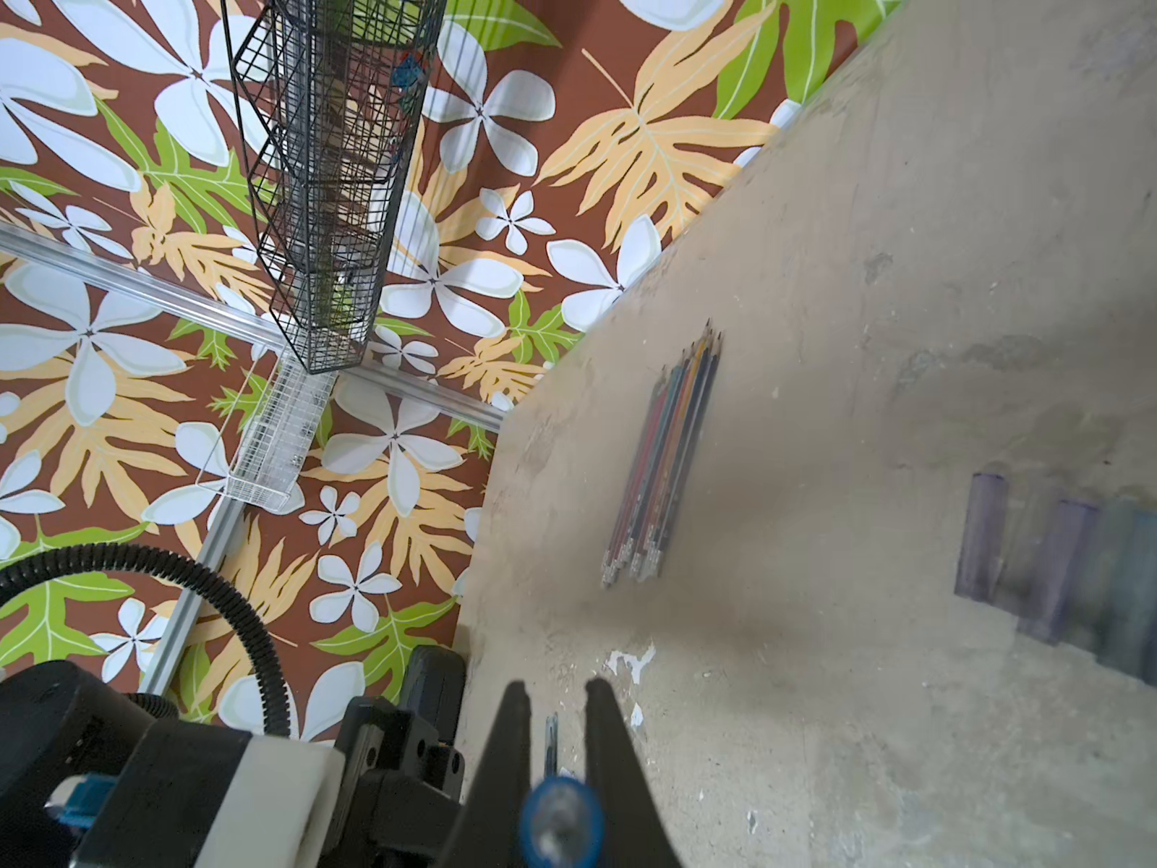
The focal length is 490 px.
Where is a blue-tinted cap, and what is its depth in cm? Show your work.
Position in the image: (560, 824)
Edge pixels: (520, 821), (603, 821)
Apparent size = 603 − 520 = 83 px
Physical size ≈ 1.1 cm
Depth = focal length × physical size ÷ apparent size = 490 × 1.1 ÷ 83 = 6.5 cm
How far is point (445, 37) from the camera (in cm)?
42.4
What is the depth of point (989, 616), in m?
0.18
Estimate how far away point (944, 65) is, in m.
0.28
